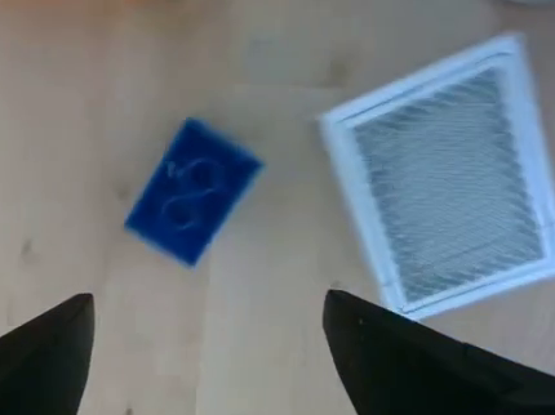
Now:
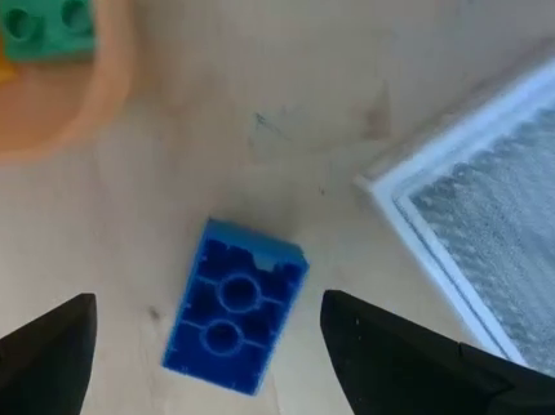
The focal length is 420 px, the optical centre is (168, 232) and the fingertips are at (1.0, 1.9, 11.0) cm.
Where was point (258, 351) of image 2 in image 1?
[204, 230]
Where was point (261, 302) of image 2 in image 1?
[217, 187]
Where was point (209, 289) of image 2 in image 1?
[177, 171]
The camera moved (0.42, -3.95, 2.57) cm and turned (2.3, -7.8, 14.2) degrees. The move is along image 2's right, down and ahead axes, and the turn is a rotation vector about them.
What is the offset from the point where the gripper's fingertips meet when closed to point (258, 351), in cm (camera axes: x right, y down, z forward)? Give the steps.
Same point in image 1: (204, 230)
Lens distortion: small
Without the rotation = (204, 230) rotated by (-2.3, 7.8, -14.2) degrees = (263, 231)
Shift in y = 231 - 351 = -120 px
Pixels from centre = 231 - 232 = -1 px
Depth = (focal length * move down - pixels from centre * move ahead) / shift = (420 * (-3.95) - (-1) * 2.57) / (-120) = (-1659 - (-2.57)) / (-120) = -1656.43 / (-120) = 13.8 cm
Right of the camera = (x - centre x) * depth / focal length = (258 - 168) * 13.8 / 420 = 3.0 cm
Down from the camera = (y - centre y) * depth / focal length = (351 - 232) * 13.8 / 420 = 3.9 cm
From the fingertips = (right, down, depth) - fingertips = (3.0, 3.9, 13.8) - (1.0, 1.9, 11.0) = (2.0, 2.0, 2.8) cm
Would the fingertips close on that exact spot? no
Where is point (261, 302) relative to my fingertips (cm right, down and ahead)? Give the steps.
Same point in image 1: (217, 187)
Lens distortion: small
Without the rotation = (217, 187) rotated by (-2.3, 7.8, -14.2) degrees = (264, 185)
Shift in y = 185 - 302 = -117 px
Pixels from centre = 185 - 232 = -47 px
Depth = (focal length * move down - pixels from centre * move ahead) / shift = (420 * (-3.95) - (-47) * 2.57) / (-117) = (-1659 - (-120.79)) / (-117) = -1538.21 / (-117) = 13.1 cm
Right of the camera = (x - centre x) * depth / focal length = (261 - 168) * 13.1 / 420 = 2.9 cm
Down from the camera = (y - centre y) * depth / focal length = (302 - 232) * 13.1 / 420 = 2.2 cm
From the fingertips = (right, down, depth) - fingertips = (2.9, 2.2, 13.1) - (1.0, 1.9, 11.0) = (1.9, 0.3, 2.1) cm
Would the fingertips close on that exact spot? no
